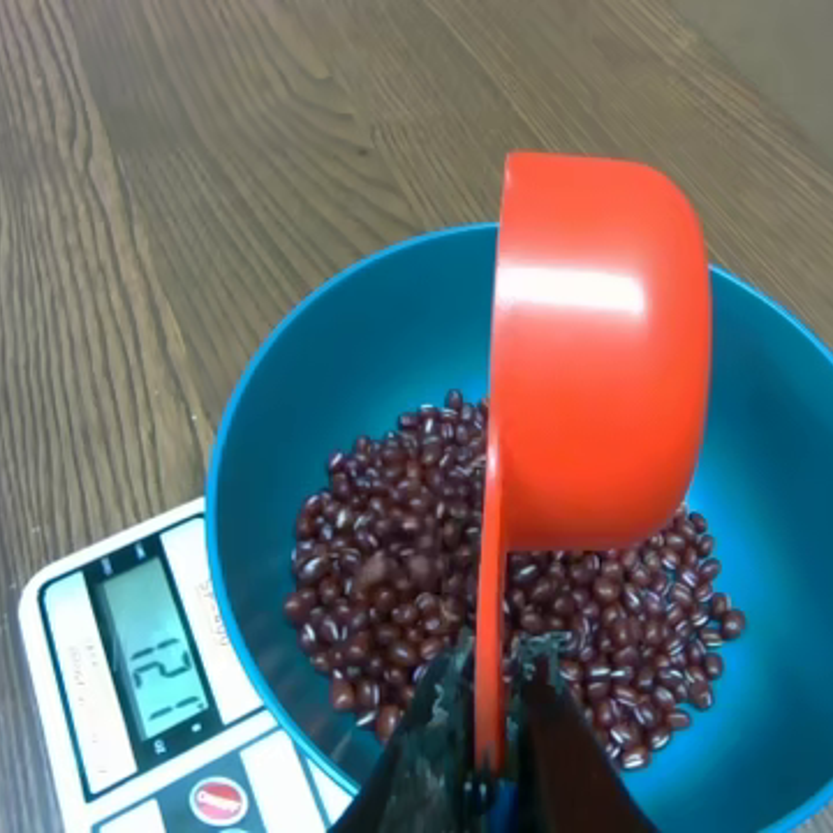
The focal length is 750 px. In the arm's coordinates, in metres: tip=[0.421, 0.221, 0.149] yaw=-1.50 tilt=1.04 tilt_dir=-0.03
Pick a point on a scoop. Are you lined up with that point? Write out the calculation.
Scoop: pixel (598, 373)
Where the gripper would land if it went straight down: (422, 822)
Gap right in the image ≈ 0.006 m
Gap up in the image ≈ 0.033 m
Image right, in the arm's axes = (cos(yaw), sin(yaw)) = (cos(-1.50), sin(-1.50)) = (0.071, -0.997)
Image up, in the arm's axes = (-sin(yaw), cos(yaw)) = (0.997, 0.071)
Move = gap right · image right + gap up · image up = 0.006 · (0.071, -0.997) + 0.033 · (0.997, 0.071) = (0.033, -0.004) m
New position = tip + move = (0.421, 0.221) + (0.033, -0.004) = (0.454, 0.217) m
Distance to move = √(0.033² + (-0.004)²) = 0.033 m
Lined up (within 0.02 m)? 0.033 ≥ 0.02, so no
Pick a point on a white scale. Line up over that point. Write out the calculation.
White scale: pixel (177, 760)
Where the gripper would land if it went straight down: (422, 822)
Gap right in the image ≈ -0.069 m
Gap up in the image ≈ 0.011 m
Image right, in the arm's axes = (cos(yaw), sin(yaw)) = (cos(-1.50), sin(-1.50)) = (0.071, -0.997)
Image up, in the arm's axes = (-sin(yaw), cos(yaw)) = (0.997, 0.071)
Move = gap right · image right + gap up · image up = -0.069 · (0.071, -0.997) + 0.011 · (0.997, 0.071) = (0.006, 0.070) m
New position = tip + move = (0.421, 0.221) + (0.006, 0.070) = (0.427, 0.291) m
Distance to move = √(0.006² + 0.070²) = 0.070 m
Already lined up (within 0.02 m)? 0.070 ≥ 0.02, so no
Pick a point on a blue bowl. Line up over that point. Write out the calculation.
Blue bowl: pixel (804, 498)
Where the gripper would land if it went straight down: (422, 822)
Gap right in the image ≈ 0.098 m
Gap up in the image ≈ 0.076 m
Image right, in the arm's axes = (cos(yaw), sin(yaw)) = (cos(-1.50), sin(-1.50)) = (0.071, -0.997)
Image up, in the arm's axes = (-sin(yaw), cos(yaw)) = (0.997, 0.071)
Move = gap right · image right + gap up · image up = 0.098 · (0.071, -0.997) + 0.076 · (0.997, 0.071) = (0.083, -0.092) m
New position = tip + move = (0.421, 0.221) + (0.083, -0.092) = (0.504, 0.129) m
Distance to move = √(0.083² + (-0.092)²) = 0.124 m
Already lined up (within 0.02 m)? 0.124 ≥ 0.02, so no
